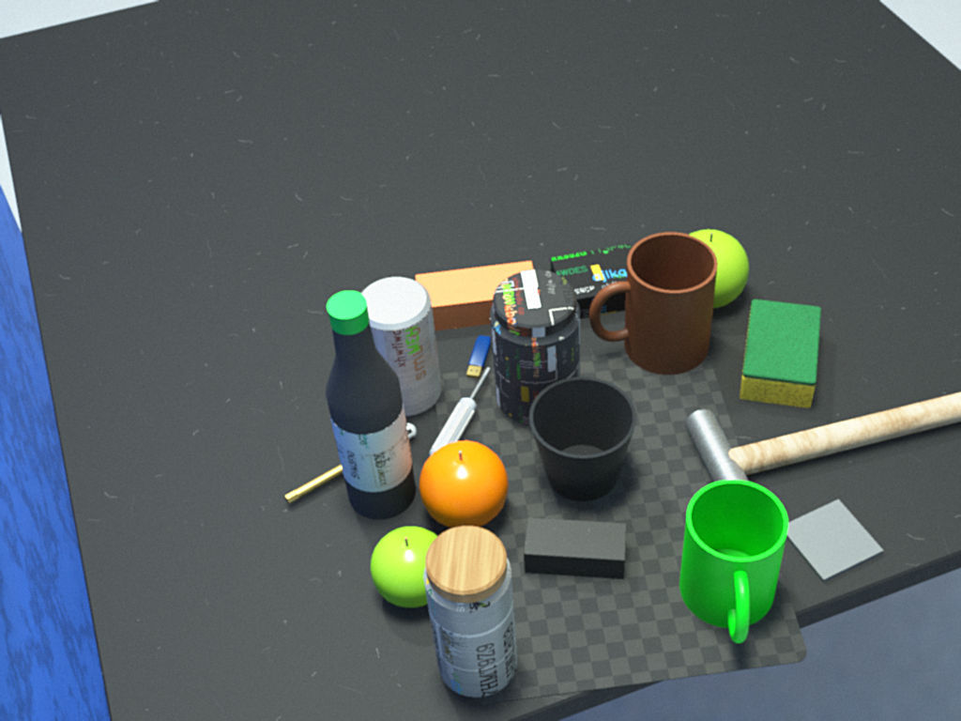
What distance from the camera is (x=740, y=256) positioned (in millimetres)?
1197

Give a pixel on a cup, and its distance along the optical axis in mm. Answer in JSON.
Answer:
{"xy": [582, 431], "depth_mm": 1111}

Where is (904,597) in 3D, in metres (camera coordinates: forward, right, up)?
(1.739, 0.589, -0.330)

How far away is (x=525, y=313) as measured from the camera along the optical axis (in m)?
1.061

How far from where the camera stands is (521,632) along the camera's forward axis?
3.276 feet

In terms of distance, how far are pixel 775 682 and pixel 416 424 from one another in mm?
773

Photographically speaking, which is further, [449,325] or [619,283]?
[449,325]

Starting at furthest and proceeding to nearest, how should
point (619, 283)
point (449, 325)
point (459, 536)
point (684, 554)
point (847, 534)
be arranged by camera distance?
point (449, 325) → point (619, 283) → point (847, 534) → point (684, 554) → point (459, 536)

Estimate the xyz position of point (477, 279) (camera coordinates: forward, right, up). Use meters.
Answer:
(1.236, -0.003, 0.080)

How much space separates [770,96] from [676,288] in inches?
15.51

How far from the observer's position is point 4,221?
1.730 metres

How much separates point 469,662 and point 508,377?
28.1 cm

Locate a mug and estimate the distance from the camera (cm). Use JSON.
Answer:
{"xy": [734, 533], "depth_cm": 101.9}

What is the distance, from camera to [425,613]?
1017mm

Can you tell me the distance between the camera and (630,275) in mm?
1124

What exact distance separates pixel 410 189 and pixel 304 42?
1.118ft

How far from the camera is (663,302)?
3.644 ft

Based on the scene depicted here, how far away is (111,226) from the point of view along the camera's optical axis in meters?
1.377

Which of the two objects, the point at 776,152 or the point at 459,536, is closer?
the point at 459,536
